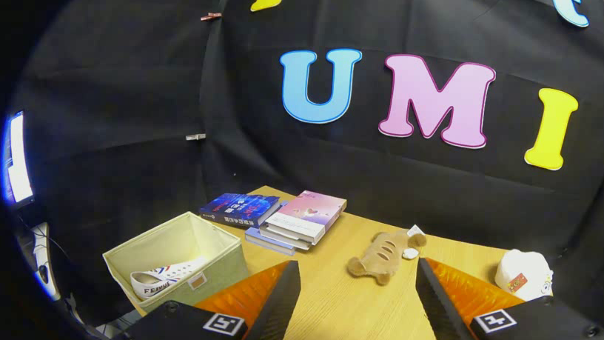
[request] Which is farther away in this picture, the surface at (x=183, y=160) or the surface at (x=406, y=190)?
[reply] the surface at (x=183, y=160)
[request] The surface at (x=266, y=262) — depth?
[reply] ~618 mm
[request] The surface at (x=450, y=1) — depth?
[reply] ~486 mm
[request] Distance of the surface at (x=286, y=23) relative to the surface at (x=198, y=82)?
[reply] ~600 mm
